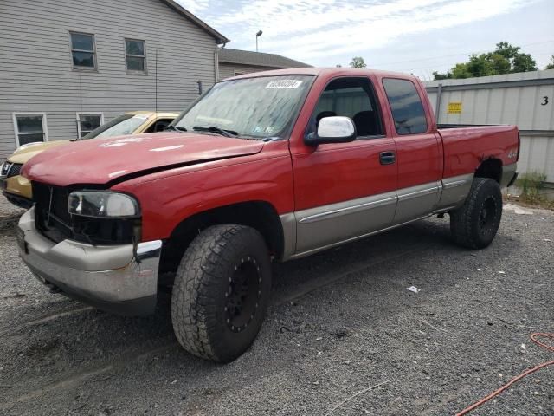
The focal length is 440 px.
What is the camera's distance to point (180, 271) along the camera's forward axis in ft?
8.53

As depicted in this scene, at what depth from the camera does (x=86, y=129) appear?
47.3ft

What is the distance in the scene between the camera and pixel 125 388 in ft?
8.49

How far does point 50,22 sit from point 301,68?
12.5 m

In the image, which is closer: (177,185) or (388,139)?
(177,185)

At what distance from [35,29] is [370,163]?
13.1 meters

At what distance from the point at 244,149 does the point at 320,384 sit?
1549 millimetres

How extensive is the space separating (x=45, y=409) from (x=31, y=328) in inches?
43.2

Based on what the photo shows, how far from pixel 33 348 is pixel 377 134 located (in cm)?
321

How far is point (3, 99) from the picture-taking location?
41.0ft

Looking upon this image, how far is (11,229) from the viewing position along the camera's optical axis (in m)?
6.14

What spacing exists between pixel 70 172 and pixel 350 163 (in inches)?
80.1

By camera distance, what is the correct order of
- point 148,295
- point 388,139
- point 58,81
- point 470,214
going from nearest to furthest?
point 148,295
point 388,139
point 470,214
point 58,81

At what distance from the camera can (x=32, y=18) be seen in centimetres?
1279

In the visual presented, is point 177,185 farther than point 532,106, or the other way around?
point 532,106

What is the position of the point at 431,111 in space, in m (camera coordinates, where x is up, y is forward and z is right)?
(0.99, 4.46, 1.59)

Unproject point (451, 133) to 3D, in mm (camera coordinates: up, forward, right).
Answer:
(789, 4586, 1838)

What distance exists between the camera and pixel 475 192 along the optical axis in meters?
4.95

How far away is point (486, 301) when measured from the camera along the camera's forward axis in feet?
12.3

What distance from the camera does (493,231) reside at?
5.30 meters

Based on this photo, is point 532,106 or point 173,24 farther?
point 173,24

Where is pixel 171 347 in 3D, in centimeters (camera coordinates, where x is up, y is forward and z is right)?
(-98, 306, -74)

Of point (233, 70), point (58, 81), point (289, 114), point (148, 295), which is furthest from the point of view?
point (233, 70)
